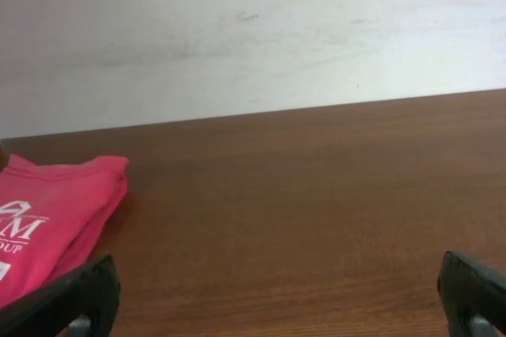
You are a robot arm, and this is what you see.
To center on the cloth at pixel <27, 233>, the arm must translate left.
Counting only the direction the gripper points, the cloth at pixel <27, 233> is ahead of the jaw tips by 6.8 inches.
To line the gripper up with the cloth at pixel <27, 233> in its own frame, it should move 9.3 inches left and 5.1 inches down.
